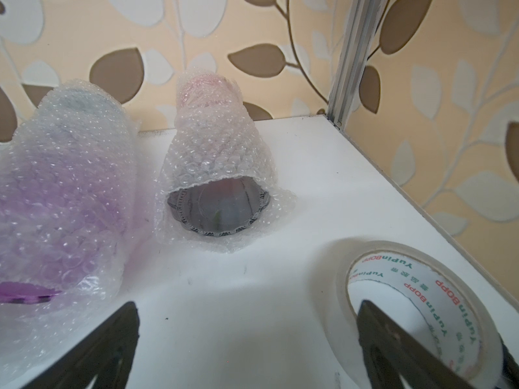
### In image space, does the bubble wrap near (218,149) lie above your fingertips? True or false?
true

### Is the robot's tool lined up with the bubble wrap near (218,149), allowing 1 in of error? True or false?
false

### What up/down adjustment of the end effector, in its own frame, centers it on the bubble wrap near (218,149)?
1.4 in up

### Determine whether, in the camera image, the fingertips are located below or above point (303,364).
above

